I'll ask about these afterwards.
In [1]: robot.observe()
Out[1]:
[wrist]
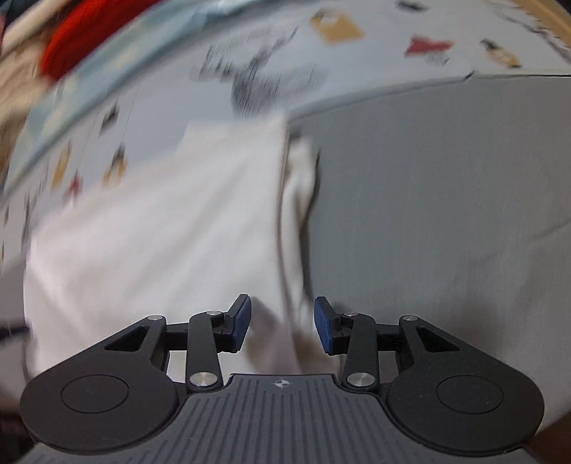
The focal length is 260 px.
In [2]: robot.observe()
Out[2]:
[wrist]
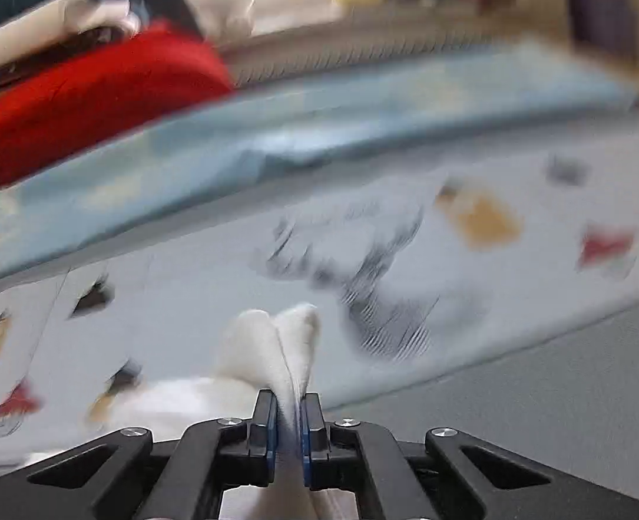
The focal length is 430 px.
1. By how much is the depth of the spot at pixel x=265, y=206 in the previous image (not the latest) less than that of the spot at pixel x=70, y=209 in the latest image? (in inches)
17 in
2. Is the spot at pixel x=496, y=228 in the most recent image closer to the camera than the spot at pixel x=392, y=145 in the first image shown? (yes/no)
no
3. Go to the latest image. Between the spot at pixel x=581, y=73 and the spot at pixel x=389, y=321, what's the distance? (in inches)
approx. 30 in
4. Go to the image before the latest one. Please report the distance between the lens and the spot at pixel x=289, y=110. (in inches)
approx. 11 in
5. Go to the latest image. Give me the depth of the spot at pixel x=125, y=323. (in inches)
approx. 17 in
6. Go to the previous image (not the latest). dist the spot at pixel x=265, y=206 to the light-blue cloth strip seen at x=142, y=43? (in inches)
approx. 25 in
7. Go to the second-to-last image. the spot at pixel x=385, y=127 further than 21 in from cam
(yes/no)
no
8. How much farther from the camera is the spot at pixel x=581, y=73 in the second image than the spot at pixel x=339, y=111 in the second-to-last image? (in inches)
20 in
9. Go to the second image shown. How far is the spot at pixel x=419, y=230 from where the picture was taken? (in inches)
approx. 18 in
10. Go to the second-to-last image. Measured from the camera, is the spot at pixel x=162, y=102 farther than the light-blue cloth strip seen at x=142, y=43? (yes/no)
no
